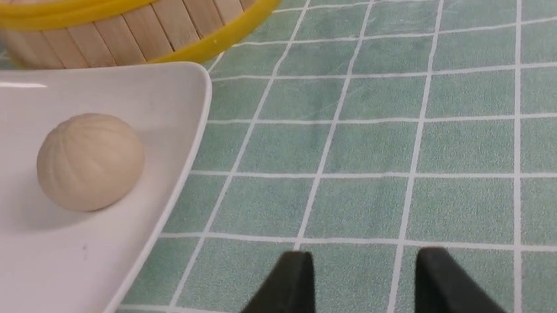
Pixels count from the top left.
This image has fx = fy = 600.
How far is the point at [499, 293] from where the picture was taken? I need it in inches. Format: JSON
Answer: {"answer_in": 9.1}
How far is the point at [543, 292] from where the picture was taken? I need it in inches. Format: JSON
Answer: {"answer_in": 8.9}
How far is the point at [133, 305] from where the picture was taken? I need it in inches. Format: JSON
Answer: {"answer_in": 11.1}
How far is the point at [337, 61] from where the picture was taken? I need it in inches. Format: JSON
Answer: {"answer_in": 14.5}
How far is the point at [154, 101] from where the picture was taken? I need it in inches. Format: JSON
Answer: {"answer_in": 14.6}
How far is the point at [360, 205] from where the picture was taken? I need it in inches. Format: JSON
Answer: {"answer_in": 11.1}
